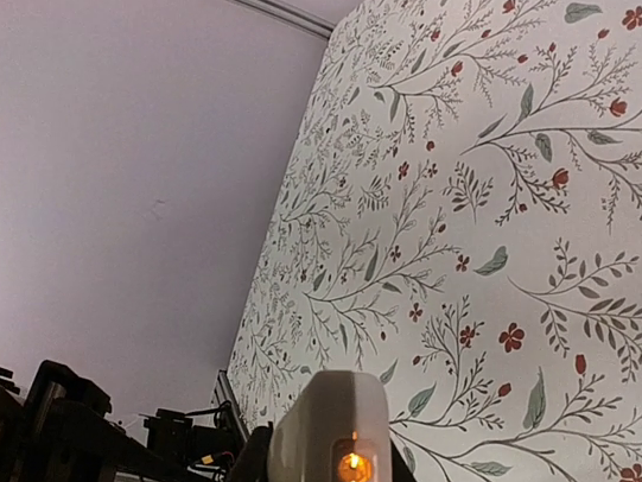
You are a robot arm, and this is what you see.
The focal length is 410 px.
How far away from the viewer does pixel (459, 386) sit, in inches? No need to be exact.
9
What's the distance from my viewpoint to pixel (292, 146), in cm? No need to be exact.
78
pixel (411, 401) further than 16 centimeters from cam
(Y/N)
Y
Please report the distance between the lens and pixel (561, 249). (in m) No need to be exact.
0.19
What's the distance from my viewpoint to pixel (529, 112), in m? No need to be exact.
0.23
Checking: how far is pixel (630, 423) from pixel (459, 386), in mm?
114
